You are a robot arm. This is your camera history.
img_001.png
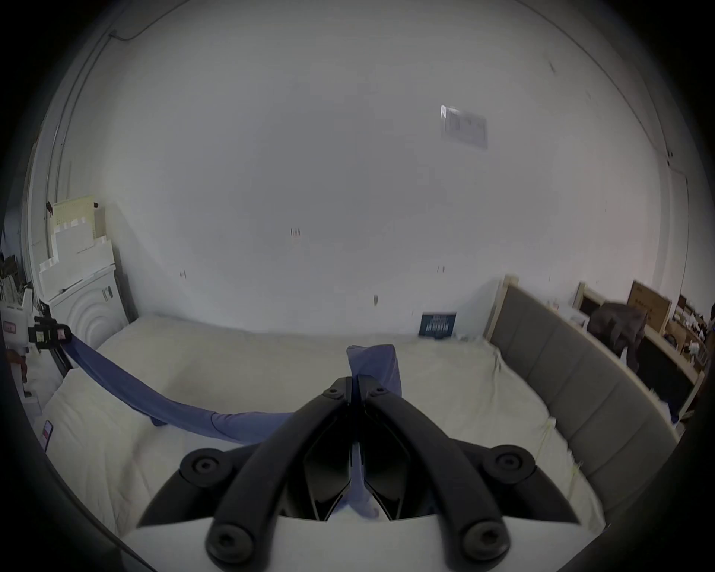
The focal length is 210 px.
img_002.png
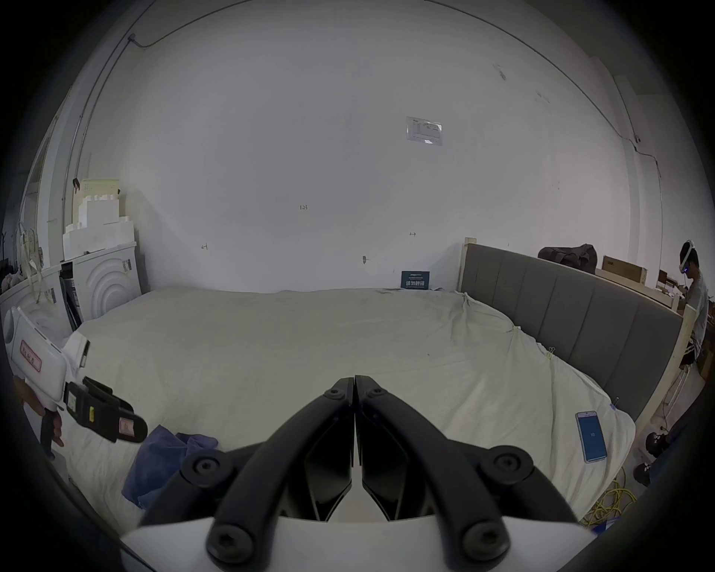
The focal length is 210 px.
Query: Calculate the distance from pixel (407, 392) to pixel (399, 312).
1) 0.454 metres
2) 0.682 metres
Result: 1) 0.454 metres
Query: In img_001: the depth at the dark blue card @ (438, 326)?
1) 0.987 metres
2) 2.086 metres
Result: 1) 0.987 metres
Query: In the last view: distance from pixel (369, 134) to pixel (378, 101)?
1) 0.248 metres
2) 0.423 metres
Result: 1) 0.248 metres
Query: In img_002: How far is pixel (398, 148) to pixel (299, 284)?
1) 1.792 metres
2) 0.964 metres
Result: 2) 0.964 metres
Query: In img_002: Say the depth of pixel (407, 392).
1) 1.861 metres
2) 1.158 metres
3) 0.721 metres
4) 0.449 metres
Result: 4) 0.449 metres
